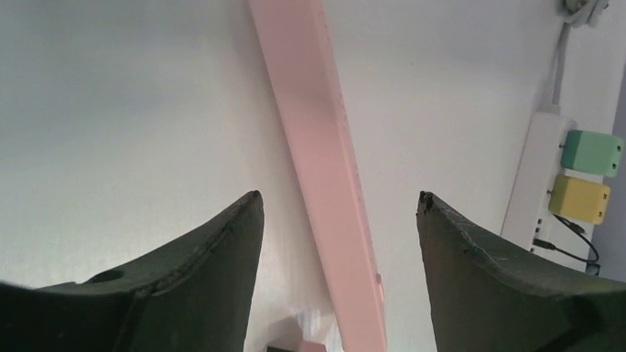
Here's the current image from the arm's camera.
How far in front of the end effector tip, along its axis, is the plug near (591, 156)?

6.4 in

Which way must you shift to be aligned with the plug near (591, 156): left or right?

Right

